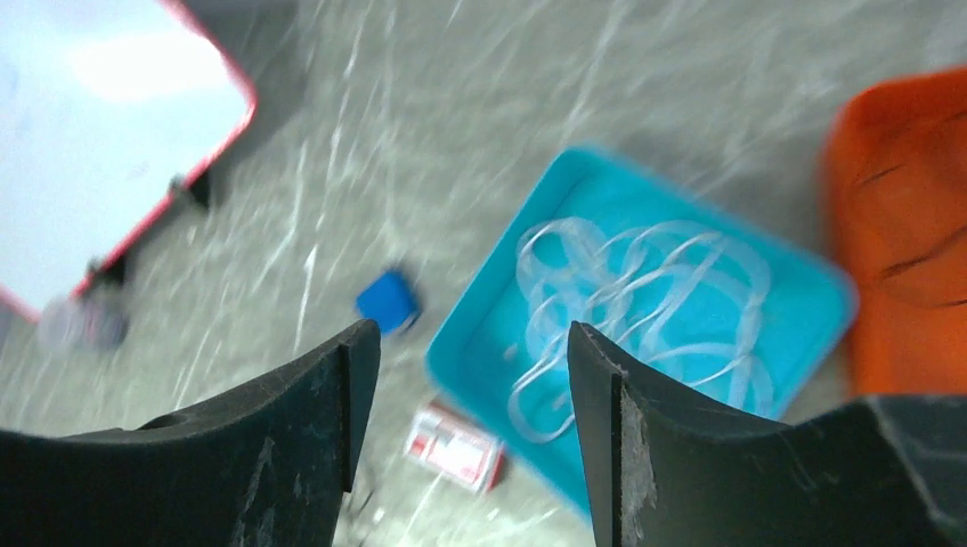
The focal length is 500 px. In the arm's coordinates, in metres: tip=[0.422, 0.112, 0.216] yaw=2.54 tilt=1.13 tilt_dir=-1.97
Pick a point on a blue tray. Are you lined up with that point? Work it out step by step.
Blue tray: at (595, 188)
Where the gripper would land if lowered vertically: (605, 361)
Gap right in the image ~ -0.001 m
Gap up in the image ~ 0.123 m
Image right, in the arm's axes = (cos(yaw), sin(yaw)) = (cos(2.54), sin(2.54)) = (-0.824, 0.566)
Image up, in the arm's axes = (-sin(yaw), cos(yaw)) = (-0.566, -0.824)
Move = gap right * image right + gap up * image up = -0.001 * (-0.824, 0.566) + 0.123 * (-0.566, -0.824) = (-0.069, -0.102) m
Target = tip + move = (0.422, 0.112) + (-0.069, -0.102) = (0.353, 0.010) m
Length of the move = sqrt((-0.069)**2 + (-0.102)**2) = 0.123 m
Lined up (within 0.02 m)? 0.123 >= 0.02, so no
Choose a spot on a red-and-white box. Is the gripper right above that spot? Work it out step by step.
Red-and-white box: at (452, 447)
Where the gripper would land if lowered vertically: (605, 361)
Gap right in the image ~ -0.109 m
Gap up in the image ~ -0.060 m
Image right, in the arm's axes = (cos(yaw), sin(yaw)) = (cos(2.54), sin(2.54)) = (-0.824, 0.566)
Image up, in the arm's axes = (-sin(yaw), cos(yaw)) = (-0.566, -0.824)
Move = gap right * image right + gap up * image up = -0.109 * (-0.824, 0.566) + (-0.060) * (-0.566, -0.824) = (0.124, -0.012) m
Target = tip + move = (0.422, 0.112) + (0.124, -0.012) = (0.546, 0.100) m
Length of the move = sqrt(0.124**2 + (-0.012)**2) = 0.125 m
Lined up (within 0.02 m)? 0.125 >= 0.02, so no
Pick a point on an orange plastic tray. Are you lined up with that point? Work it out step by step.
Orange plastic tray: at (894, 162)
Where the gripper would land if lowered vertically: (605, 361)
Gap right in the image ~ 0.176 m
Gap up in the image ~ 0.113 m
Image right, in the arm's axes = (cos(yaw), sin(yaw)) = (cos(2.54), sin(2.54)) = (-0.824, 0.566)
Image up, in the arm's axes = (-sin(yaw), cos(yaw)) = (-0.566, -0.824)
Move = gap right * image right + gap up * image up = 0.176 * (-0.824, 0.566) + 0.113 * (-0.566, -0.824) = (-0.209, 0.007) m
Target = tip + move = (0.422, 0.112) + (-0.209, 0.007) = (0.213, 0.119) m
Length of the move = sqrt((-0.209)**2 + 0.007**2) = 0.209 m
Lined up (within 0.02 m)? 0.209 >= 0.02, so no
